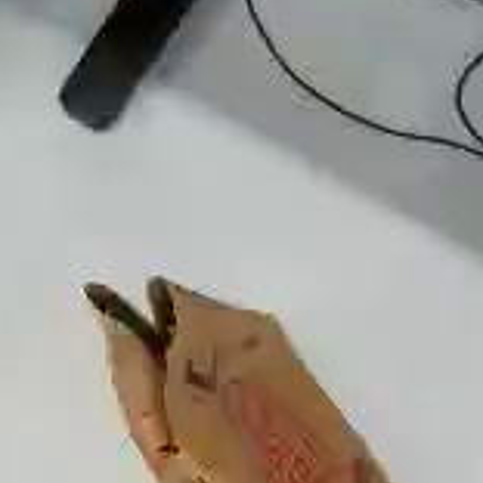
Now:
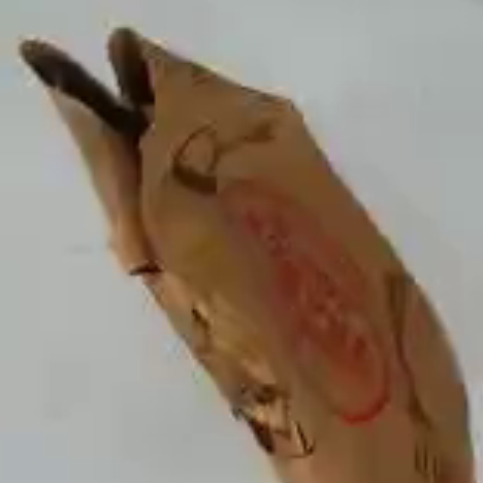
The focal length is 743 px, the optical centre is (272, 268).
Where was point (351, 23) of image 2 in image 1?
[321, 255]
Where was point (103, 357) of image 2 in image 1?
out of view
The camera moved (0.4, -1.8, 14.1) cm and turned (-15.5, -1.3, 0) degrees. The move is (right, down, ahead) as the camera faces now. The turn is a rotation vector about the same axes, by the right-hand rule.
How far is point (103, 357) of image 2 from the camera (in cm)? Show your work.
Match in image 1: out of view, so can't triangulate
Depth ≈ 66.8 cm
